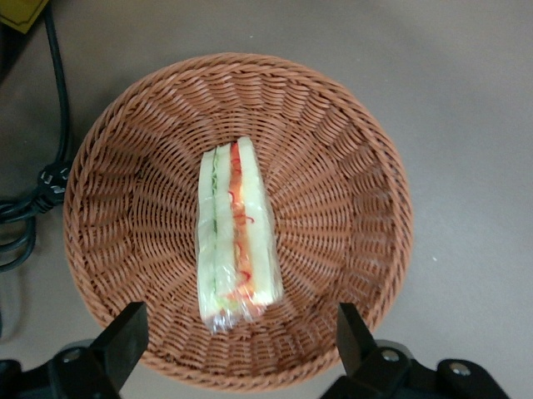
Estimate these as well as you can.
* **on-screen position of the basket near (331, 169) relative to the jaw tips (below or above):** above
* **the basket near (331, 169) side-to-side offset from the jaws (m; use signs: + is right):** 0.07
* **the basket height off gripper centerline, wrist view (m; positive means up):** 0.06
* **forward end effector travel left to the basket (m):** 0.15
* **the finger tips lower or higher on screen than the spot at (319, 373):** higher
